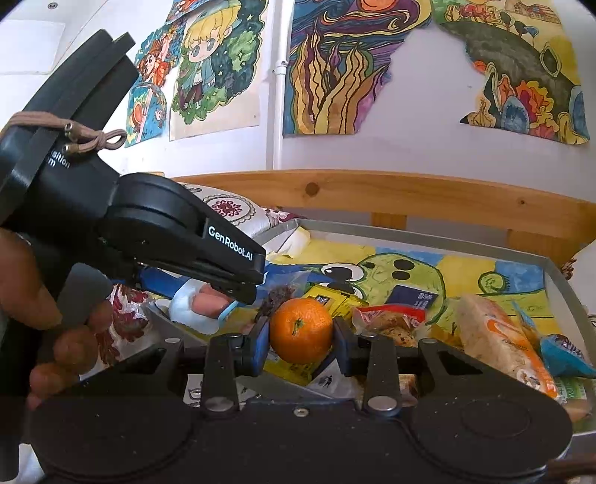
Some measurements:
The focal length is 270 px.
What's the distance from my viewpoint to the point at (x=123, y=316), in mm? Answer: 217
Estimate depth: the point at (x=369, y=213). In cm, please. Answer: 35.7
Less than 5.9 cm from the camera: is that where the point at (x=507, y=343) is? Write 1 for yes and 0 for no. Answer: 0
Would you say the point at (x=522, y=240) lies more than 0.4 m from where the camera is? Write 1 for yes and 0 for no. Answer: 0
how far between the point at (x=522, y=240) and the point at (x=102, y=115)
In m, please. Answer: 0.401
